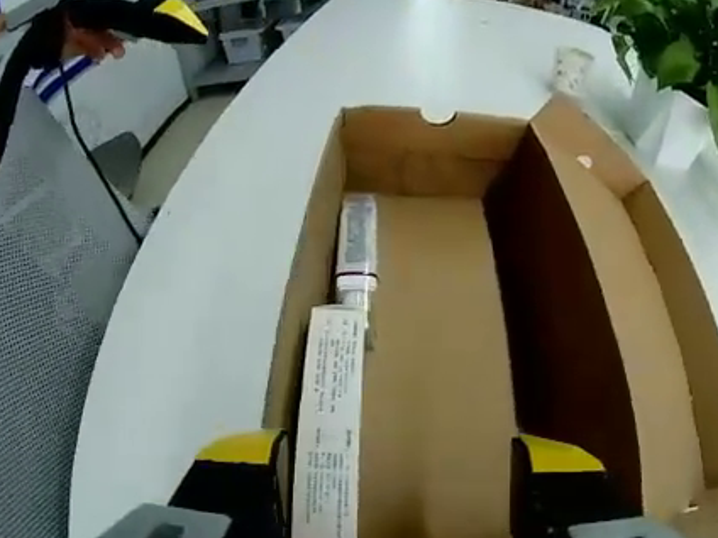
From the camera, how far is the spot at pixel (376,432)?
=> 199 mm.
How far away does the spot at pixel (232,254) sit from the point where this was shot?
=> 288 mm.
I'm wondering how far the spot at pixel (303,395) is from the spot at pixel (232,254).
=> 172 mm.
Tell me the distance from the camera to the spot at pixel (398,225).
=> 299 mm.
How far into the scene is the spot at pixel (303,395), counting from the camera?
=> 153 mm.
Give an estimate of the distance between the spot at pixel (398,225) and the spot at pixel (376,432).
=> 169 mm.
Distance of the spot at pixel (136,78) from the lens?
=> 1476 mm.
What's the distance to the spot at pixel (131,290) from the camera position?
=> 270 mm.
